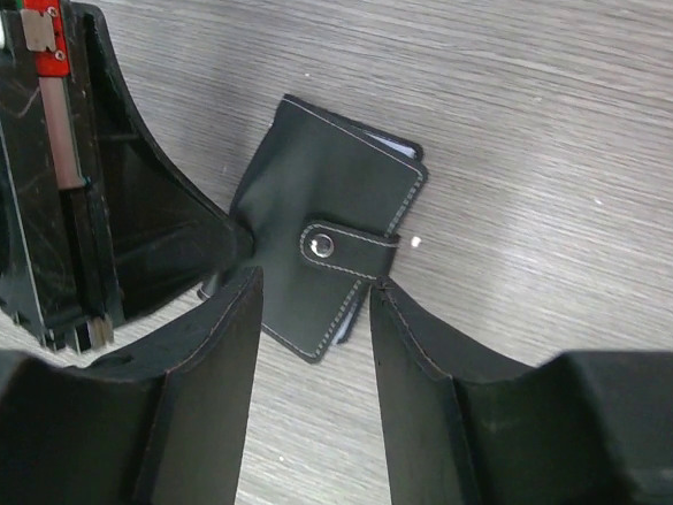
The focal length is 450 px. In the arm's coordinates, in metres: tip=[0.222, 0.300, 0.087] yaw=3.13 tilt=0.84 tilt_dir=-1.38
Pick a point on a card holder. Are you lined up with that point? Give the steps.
Card holder: pixel (329, 185)
Going straight down, the gripper lands at: (342, 262)
Offset right in the picture: about -0.006 m
Offset up in the picture: about 0.034 m
Picture right, in the arm's axes = (cos(yaw), sin(yaw)) = (cos(3.13), sin(3.13)) = (-1.000, 0.012)
Picture up, in the arm's axes = (-sin(yaw), cos(yaw)) = (-0.012, -1.000)
Move = offset right * picture right + offset up * picture up = -0.006 * (-1.000, 0.012) + 0.034 * (-0.012, -1.000) = (0.006, -0.034) m
New position = tip + move = (0.222, 0.300) + (0.006, -0.034) = (0.228, 0.266) m
Distance to move = sqrt(0.006^2 + (-0.034)^2) = 0.035 m
Lined up (within 0.02 m)? 0.035 >= 0.02, so no
